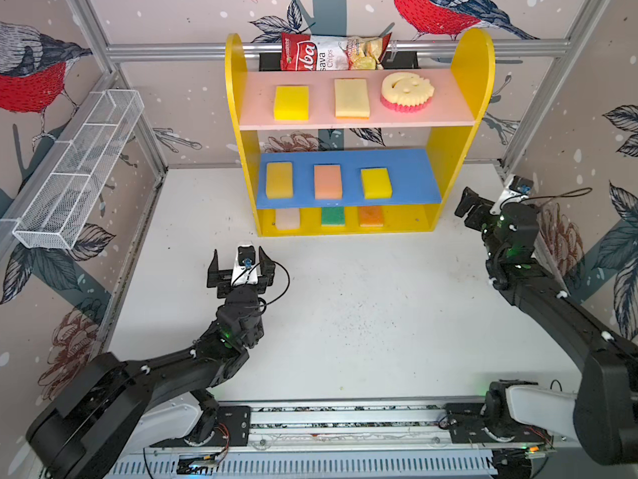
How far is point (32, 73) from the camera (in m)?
0.735
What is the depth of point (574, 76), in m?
0.981
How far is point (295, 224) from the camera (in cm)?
104.4
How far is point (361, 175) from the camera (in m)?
0.990
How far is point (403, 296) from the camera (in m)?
0.931
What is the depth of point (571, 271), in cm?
97.9
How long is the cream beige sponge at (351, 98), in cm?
12.3
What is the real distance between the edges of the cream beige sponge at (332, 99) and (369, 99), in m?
0.078
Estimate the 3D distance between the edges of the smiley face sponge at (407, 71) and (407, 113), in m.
0.104
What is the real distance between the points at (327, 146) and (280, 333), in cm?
62.1
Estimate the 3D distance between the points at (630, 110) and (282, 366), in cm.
93.5
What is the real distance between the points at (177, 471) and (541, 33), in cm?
129.6
